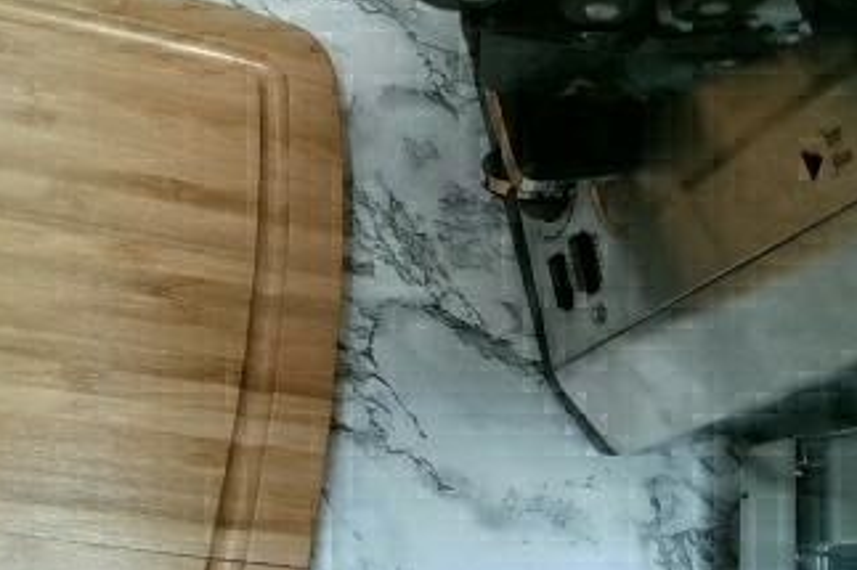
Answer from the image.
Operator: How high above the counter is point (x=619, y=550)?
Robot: Relative to the counter, the height of point (x=619, y=550) is 0 cm.
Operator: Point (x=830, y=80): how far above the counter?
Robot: Measured up from the counter, point (x=830, y=80) is at 15 cm.
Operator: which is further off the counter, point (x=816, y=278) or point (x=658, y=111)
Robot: Of point (x=816, y=278) and point (x=658, y=111), point (x=816, y=278) is higher.
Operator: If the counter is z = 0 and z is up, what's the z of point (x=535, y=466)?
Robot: Point (x=535, y=466) is 0 cm above the counter.
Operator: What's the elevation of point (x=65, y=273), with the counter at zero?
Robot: Relative to the counter, the height of point (x=65, y=273) is 2 cm.
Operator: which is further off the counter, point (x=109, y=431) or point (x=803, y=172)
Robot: The one that's higher is point (x=803, y=172).
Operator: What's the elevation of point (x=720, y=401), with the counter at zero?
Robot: Relative to the counter, the height of point (x=720, y=401) is 8 cm.
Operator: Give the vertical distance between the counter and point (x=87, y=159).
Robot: Relative to the counter, the height of point (x=87, y=159) is 2 cm.
